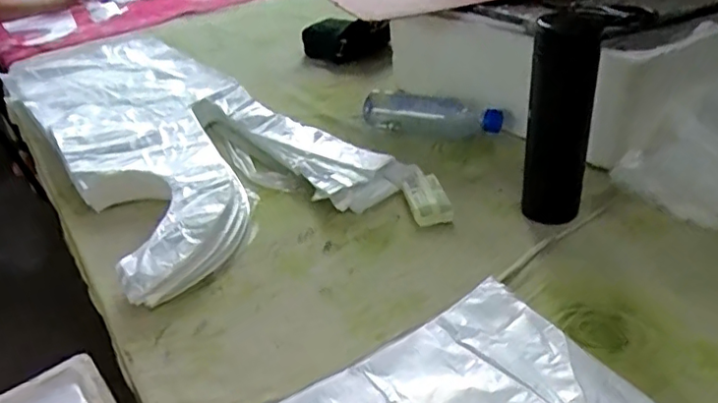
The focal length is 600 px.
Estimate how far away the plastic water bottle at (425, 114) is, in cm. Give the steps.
Edges: (363, 104), (503, 125)
True span ≈ 21.5 cm
Apparent span = √((503 − 363)² + (125 − 104)²) = 142 px
Distance from the camera = focal length × true span ÷ apparent span = 600 × 21.5 ÷ 142 = 90.8 cm
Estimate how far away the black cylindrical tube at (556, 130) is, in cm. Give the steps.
Edges: (571, 12), (545, 224)
True span ≈ 23.1 cm
Apparent span = √((571 − 545)² + (224 − 12)²) = 214 px
Distance from the camera = focal length × true span ÷ apparent span = 600 × 23.1 ÷ 214 = 64.8 cm
